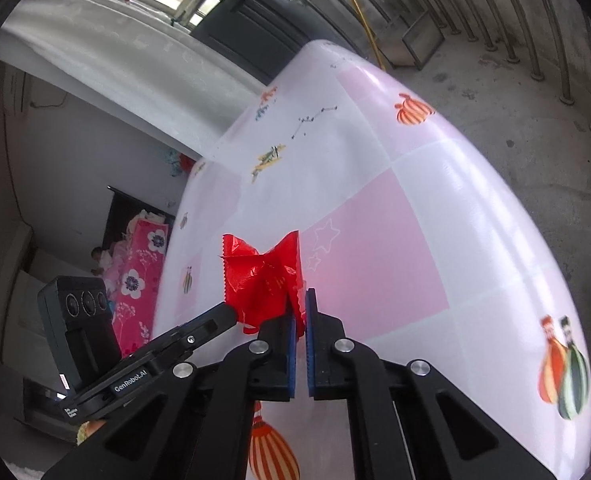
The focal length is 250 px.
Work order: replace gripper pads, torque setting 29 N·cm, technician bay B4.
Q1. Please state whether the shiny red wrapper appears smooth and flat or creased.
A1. Creased and pinched

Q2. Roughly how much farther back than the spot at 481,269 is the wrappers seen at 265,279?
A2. Approximately 56 millimeters.

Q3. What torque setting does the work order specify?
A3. The work order specifies a torque setting of 29 N·cm.

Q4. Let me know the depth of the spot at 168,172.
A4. Approximately 1870 millimeters.

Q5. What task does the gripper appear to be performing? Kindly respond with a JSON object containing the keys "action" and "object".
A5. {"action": "grasping", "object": "red wrapper"}

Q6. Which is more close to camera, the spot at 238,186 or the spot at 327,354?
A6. The spot at 327,354.

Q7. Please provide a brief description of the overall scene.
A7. A black two-fingered gripper is positioned over a surface covered with a glossy pink and white checked cloth bearing colourful printed designs. A shiny red item is at the gripper's fingertips. A grey floor, metal bars and a bright pink floral item are visible in the background.

